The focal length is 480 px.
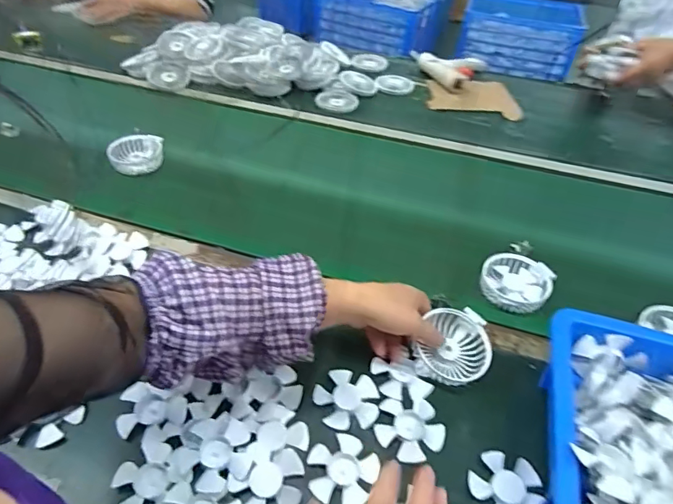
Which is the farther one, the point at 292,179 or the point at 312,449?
the point at 292,179

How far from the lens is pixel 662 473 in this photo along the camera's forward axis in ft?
1.357

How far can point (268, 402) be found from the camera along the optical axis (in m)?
0.527

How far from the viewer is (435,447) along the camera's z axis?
50.6cm

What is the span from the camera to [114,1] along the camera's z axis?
1499 mm

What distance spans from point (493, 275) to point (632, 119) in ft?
2.279

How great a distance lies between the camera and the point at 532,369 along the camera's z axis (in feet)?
1.923

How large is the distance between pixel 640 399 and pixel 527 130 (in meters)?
0.681

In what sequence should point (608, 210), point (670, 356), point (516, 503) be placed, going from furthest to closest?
1. point (608, 210)
2. point (670, 356)
3. point (516, 503)

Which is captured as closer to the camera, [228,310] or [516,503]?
[228,310]

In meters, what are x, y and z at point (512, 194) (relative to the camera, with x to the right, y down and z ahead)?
(0.316, -0.103, 0.870)

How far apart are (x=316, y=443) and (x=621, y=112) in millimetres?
1069

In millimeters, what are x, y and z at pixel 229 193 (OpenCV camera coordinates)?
(-187, -102, 829)

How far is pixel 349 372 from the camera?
1.841ft

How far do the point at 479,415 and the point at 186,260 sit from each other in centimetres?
36.2

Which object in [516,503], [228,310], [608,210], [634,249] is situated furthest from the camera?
[608,210]

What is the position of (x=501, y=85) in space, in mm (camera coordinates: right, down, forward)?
(411, -415, 1202)

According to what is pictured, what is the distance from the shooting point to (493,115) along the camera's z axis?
3.570 ft

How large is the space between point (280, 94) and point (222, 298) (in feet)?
2.459

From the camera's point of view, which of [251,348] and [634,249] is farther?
[634,249]

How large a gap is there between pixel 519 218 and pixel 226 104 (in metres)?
0.670

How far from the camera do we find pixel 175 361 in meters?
0.408

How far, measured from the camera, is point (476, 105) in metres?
1.121
